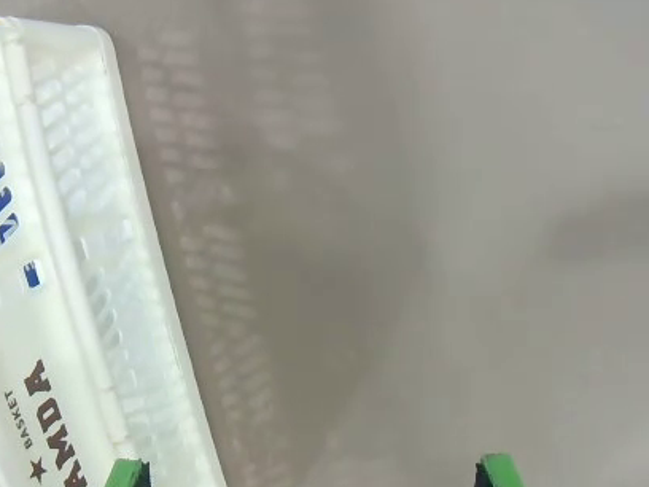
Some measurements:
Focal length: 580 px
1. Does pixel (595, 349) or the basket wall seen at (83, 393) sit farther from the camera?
I'd go with pixel (595, 349).
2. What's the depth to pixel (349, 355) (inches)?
Around 12.2 inches.
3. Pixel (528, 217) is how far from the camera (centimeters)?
Depth: 27.8 centimeters.
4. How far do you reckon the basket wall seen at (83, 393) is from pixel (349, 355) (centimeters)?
Looks like 14.4 centimeters.
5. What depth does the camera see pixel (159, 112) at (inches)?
It's 11.7 inches away.
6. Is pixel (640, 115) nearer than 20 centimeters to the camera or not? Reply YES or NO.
NO
